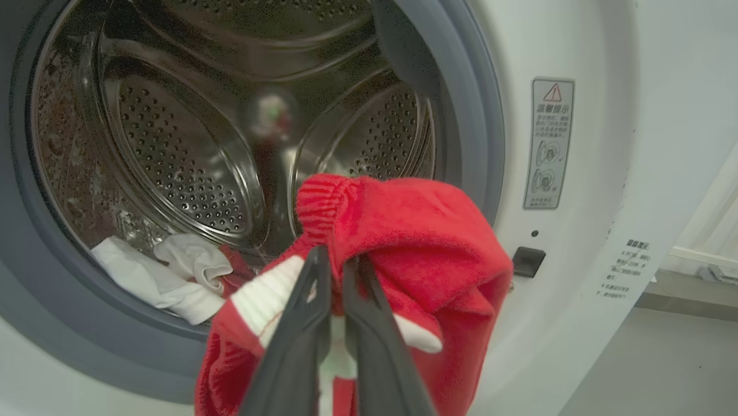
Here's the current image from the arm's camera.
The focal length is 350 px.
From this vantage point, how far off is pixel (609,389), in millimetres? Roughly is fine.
920mm
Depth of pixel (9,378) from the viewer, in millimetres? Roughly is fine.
216mm
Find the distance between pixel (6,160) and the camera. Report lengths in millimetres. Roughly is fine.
201mm
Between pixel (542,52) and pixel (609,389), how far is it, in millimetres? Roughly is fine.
1065mm
